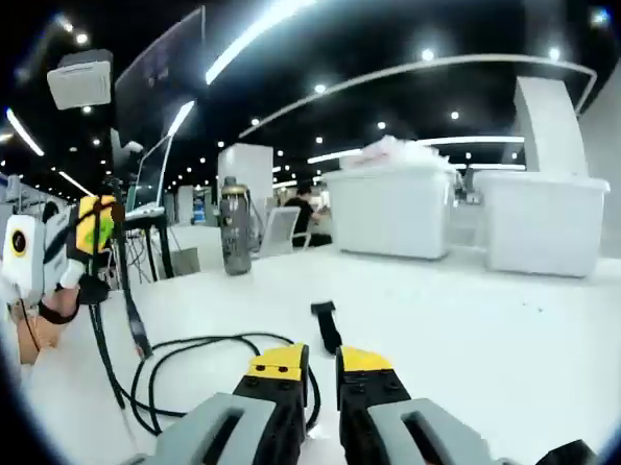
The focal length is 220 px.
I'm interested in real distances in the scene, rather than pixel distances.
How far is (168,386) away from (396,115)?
4.661 metres

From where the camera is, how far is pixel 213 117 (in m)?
3.702

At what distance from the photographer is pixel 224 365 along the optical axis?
0.183 m

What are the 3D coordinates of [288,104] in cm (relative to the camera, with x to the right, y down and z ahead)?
(-41.3, -222.4, 337.0)

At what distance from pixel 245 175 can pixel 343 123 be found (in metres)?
2.445

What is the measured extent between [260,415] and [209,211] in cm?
621.4

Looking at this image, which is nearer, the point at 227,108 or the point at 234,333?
the point at 234,333

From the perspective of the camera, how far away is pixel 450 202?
54.8 centimetres

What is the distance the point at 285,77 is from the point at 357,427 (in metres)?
3.619

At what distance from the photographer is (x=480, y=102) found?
2439 millimetres

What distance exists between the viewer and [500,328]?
0.180m

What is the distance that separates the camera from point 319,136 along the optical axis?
4.932 meters

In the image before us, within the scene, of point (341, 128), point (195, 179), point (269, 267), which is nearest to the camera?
point (269, 267)

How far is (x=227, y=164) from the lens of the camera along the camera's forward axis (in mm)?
4776

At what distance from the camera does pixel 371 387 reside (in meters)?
0.064

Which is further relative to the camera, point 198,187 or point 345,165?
point 198,187

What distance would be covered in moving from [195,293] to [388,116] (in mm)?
4517

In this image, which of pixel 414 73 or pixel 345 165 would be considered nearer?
pixel 345 165

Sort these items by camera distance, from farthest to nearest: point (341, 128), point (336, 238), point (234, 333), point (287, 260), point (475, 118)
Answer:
point (341, 128)
point (475, 118)
point (336, 238)
point (287, 260)
point (234, 333)

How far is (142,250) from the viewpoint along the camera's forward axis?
1.399 meters

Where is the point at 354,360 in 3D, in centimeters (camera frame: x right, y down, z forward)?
(1.9, 5.7, 8.5)

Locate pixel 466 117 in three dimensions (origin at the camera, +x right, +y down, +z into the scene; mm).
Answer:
(2970, -2307, 3070)

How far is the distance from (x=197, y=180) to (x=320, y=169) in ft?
11.888
